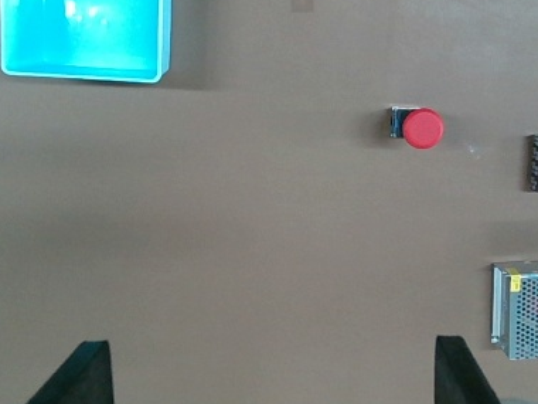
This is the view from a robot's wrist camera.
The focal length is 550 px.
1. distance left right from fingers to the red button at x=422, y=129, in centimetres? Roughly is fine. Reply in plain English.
Measured left/right from the fingertips, the red button at x=422, y=129 sits 11 centimetres right.
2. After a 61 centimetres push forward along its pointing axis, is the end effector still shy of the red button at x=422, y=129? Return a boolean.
False
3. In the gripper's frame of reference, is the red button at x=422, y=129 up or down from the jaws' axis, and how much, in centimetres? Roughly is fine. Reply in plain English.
The up/down move of the end effector in its own frame that lines it up with the red button at x=422, y=129 is 4 centimetres up.
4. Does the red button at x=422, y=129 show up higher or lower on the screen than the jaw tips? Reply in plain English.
The red button at x=422, y=129 is higher in the photo.
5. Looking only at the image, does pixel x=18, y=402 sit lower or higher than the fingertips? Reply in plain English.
In the image, pixel x=18, y=402 appears lower than the fingertips.
